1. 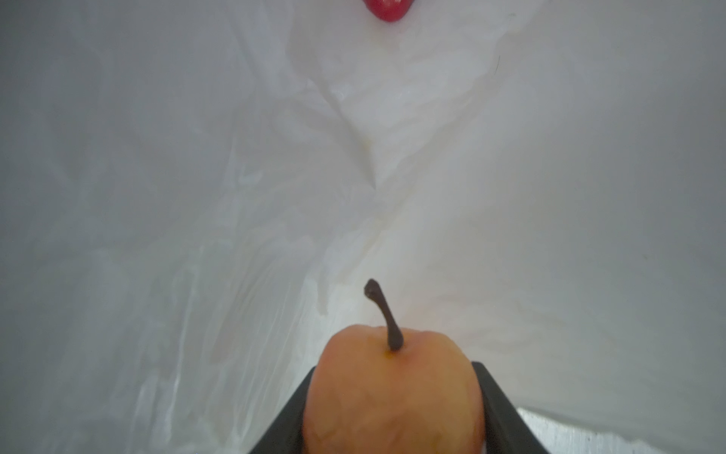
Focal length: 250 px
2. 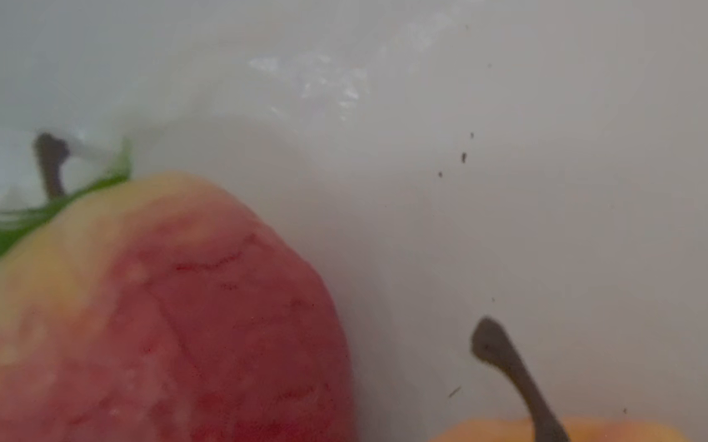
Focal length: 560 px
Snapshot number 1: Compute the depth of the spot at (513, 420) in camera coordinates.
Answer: 6.7 cm.
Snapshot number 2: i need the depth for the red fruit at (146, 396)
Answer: 8.9 cm.
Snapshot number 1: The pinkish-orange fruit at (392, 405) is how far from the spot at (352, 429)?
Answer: 1.2 cm.
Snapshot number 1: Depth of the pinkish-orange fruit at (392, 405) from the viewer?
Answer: 6.6 cm.
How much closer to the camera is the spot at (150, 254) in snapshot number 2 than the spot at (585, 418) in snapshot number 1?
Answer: 3.3 cm.
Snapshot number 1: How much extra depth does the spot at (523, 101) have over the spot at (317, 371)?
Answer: 7.0 cm.
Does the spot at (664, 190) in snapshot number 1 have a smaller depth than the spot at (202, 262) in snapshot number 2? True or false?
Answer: False.
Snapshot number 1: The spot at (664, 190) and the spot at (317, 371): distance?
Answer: 16.8 cm.
